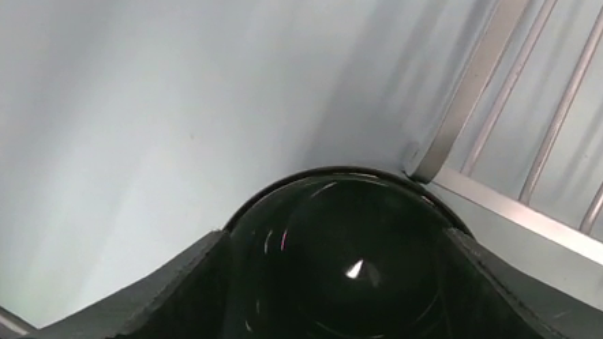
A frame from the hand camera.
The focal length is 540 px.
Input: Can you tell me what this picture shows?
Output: A glossy, very dark round object sits between two black gripper fingers, with a pale grey surface behind it and a metal frame with thin bars at the right.
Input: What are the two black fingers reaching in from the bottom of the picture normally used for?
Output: Gripping and holding objects
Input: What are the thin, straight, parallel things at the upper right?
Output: Metal bars
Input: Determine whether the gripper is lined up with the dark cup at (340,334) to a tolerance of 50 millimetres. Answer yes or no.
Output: No
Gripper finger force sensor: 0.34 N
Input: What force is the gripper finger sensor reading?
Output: 0.34 N
